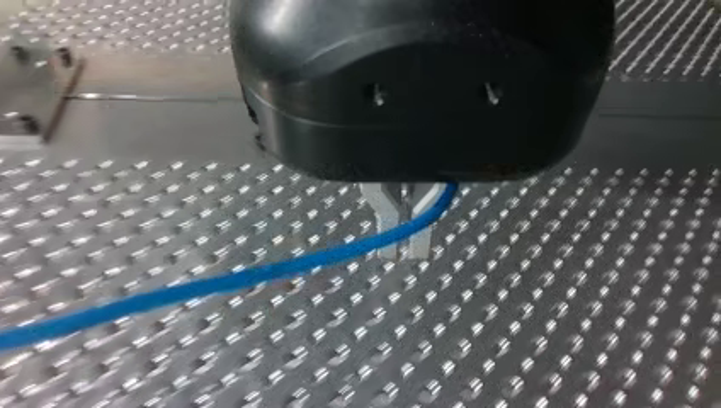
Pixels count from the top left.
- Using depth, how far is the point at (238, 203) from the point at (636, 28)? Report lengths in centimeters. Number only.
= 47
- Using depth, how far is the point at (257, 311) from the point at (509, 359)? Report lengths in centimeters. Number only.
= 12
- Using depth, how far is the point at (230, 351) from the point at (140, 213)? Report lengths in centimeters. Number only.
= 10
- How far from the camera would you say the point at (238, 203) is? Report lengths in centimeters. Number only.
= 30
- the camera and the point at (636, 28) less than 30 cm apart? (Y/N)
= N.
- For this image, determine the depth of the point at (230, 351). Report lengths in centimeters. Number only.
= 24
